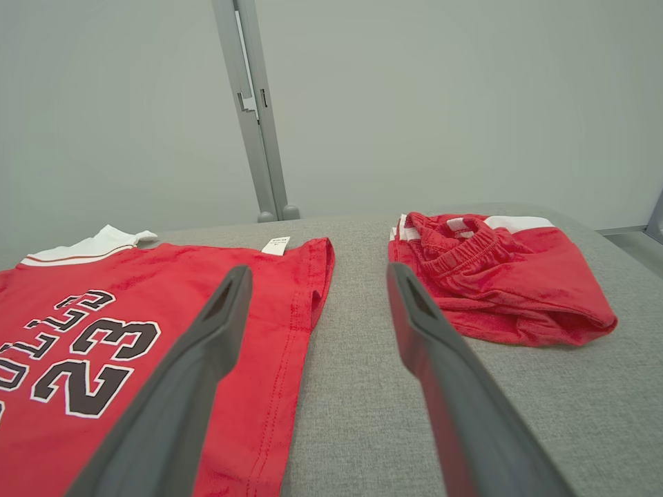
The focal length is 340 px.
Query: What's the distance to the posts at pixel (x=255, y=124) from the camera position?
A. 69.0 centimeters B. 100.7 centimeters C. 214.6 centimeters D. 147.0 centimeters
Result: A
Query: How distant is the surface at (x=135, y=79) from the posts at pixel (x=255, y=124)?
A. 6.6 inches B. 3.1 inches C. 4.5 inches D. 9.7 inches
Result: D
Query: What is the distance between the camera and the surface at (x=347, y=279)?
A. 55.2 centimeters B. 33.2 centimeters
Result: B
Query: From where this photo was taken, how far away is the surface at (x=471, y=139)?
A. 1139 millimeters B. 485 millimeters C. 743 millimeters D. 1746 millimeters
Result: C
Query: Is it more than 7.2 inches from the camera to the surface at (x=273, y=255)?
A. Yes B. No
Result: A
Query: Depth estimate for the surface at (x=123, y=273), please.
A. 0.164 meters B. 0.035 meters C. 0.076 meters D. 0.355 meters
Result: D
